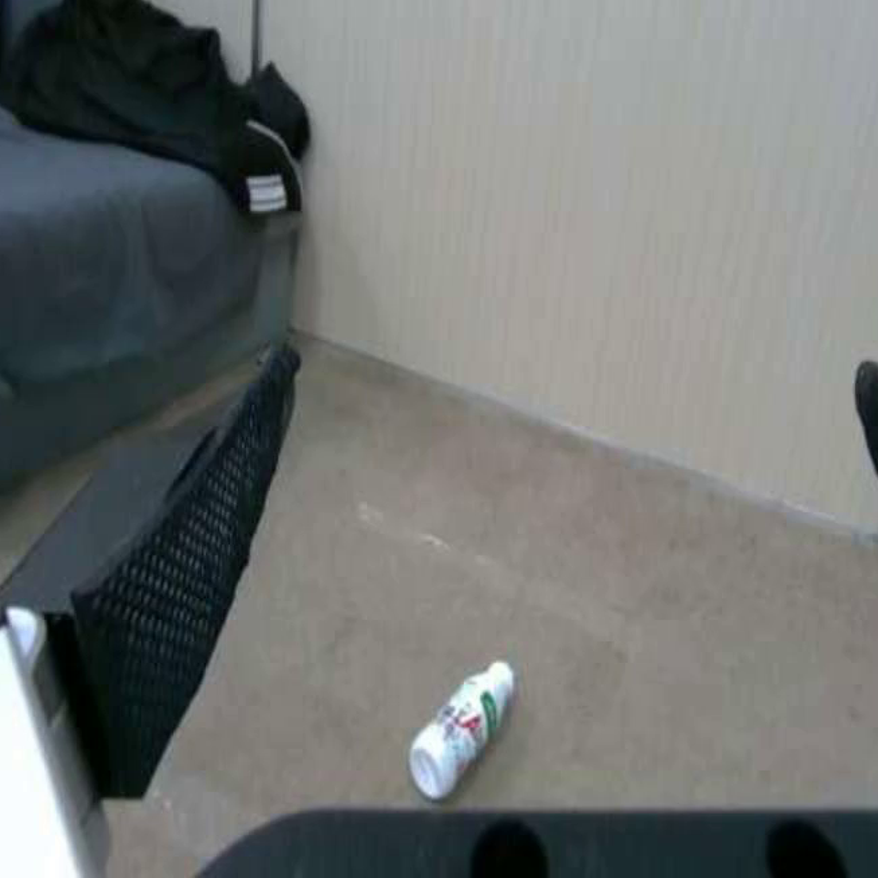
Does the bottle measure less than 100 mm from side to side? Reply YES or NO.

YES

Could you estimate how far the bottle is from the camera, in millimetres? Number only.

626

